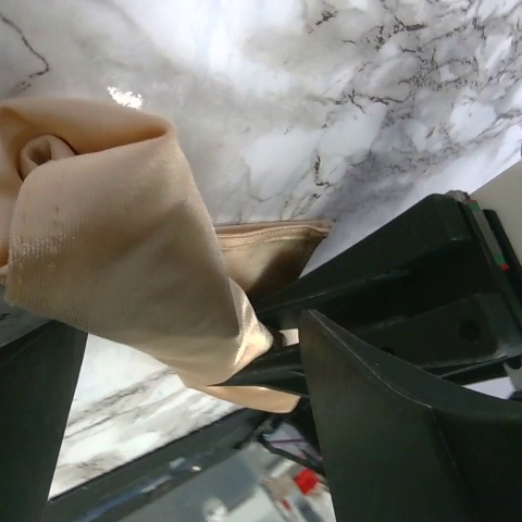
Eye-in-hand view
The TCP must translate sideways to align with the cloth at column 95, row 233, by 0.017 m to the left.
